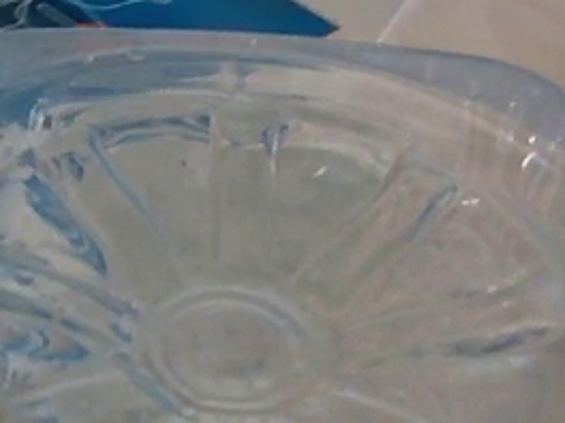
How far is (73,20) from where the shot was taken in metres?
0.770

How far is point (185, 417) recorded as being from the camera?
0.143 m

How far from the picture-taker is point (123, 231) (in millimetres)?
157

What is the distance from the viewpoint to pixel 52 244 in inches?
6.00
